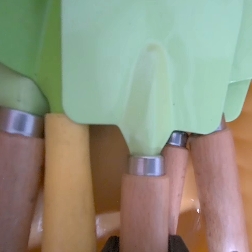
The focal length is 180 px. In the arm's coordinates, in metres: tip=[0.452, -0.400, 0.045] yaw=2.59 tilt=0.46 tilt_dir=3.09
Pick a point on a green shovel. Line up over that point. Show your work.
Green shovel: at (138, 70)
Going straight down, the gripper lands at: (144, 245)
Offset right in the picture ~ -0.006 m
Offset up in the picture ~ 0.082 m
Picture right, in the arm's axes = (cos(yaw), sin(yaw)) = (cos(2.59), sin(2.59)) = (-0.852, 0.524)
Picture up, in the arm's axes = (-sin(yaw), cos(yaw)) = (-0.524, -0.852)
Move = offset right * picture right + offset up * picture up = -0.006 * (-0.852, 0.524) + 0.082 * (-0.524, -0.852) = (-0.038, -0.073) m
New position = tip + move = (0.452, -0.400) + (-0.038, -0.073) = (0.414, -0.473) m
Distance to move = sqrt((-0.038)**2 + (-0.073)**2) = 0.082 m
Lined up before moving (within 0.02 m)? 0.082 >= 0.02, so no
